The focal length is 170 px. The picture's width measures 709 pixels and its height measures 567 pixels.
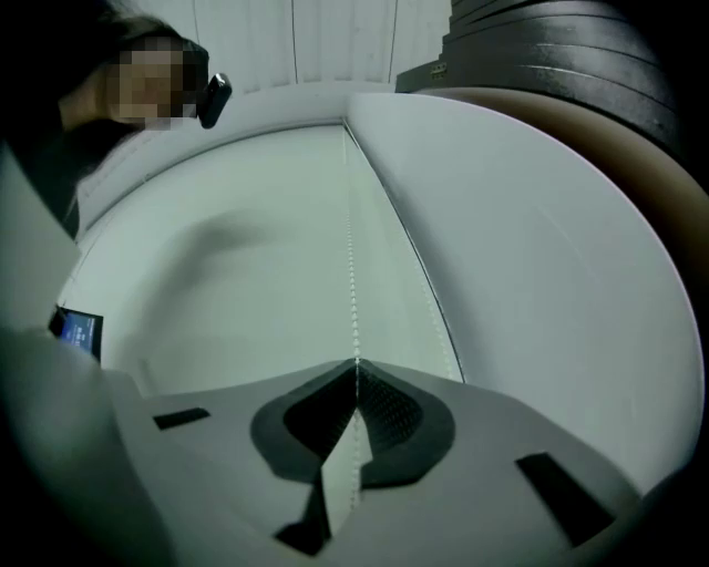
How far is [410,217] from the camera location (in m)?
0.289

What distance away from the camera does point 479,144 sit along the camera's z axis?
0.115 metres
